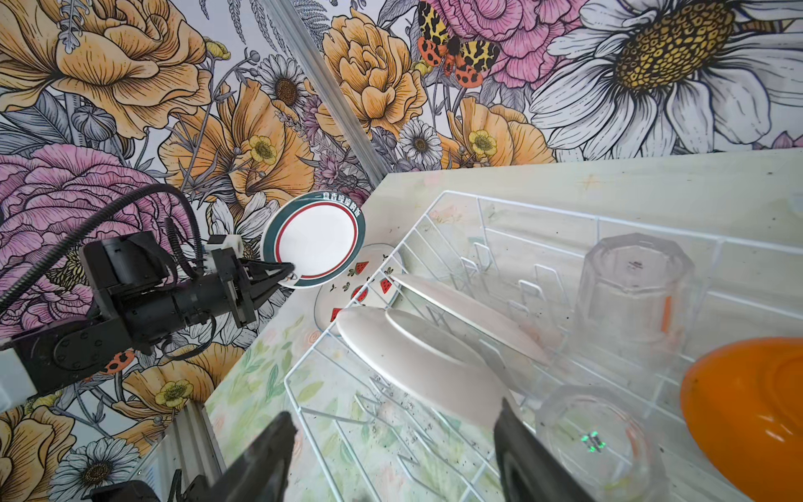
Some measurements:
how far sideways is the rack @ (506, 249) from the tool tip
Tell me briefly. Answer: Looks like 18.3 cm right.
